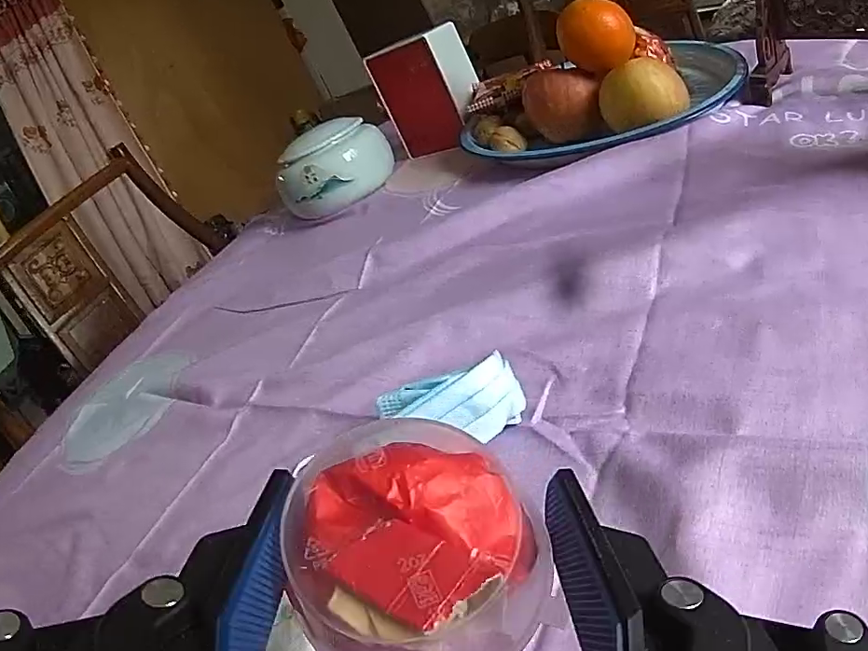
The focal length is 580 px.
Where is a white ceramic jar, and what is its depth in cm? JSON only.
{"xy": [341, 159], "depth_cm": 59.3}
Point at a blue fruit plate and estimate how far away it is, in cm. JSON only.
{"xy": [714, 71], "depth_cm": 50.9}
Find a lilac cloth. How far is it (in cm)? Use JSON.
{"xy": [787, 353], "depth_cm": 21.4}
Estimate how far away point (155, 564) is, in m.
0.273
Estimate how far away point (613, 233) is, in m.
0.349
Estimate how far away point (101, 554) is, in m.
0.299
